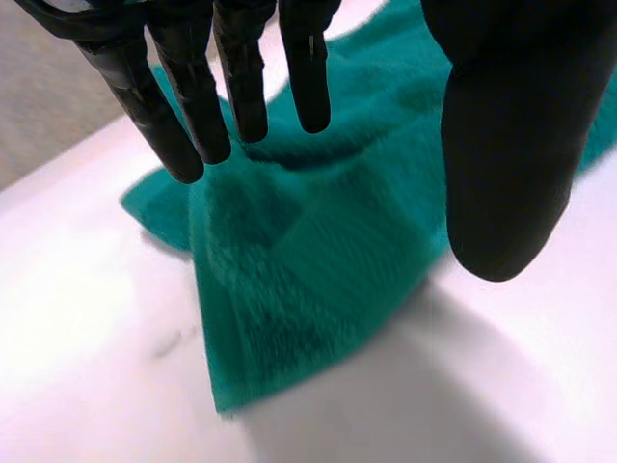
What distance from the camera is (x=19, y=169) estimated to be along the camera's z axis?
23.44 inches

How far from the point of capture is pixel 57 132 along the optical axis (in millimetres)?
601

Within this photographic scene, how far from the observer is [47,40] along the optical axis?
0.541 meters

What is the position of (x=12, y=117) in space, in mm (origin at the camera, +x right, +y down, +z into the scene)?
(-444, -176, 560)

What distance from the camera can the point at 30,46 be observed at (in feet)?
1.754

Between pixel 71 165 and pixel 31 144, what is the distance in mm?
124

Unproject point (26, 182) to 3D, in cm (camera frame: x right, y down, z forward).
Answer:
(-42.4, -7.8, 56.3)

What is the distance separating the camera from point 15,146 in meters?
0.579

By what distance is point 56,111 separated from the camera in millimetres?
587

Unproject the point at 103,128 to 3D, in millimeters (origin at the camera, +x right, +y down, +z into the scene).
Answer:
(-340, -175, 621)

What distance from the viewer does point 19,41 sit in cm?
52.7

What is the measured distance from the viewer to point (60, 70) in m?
0.567

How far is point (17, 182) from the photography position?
586 millimetres
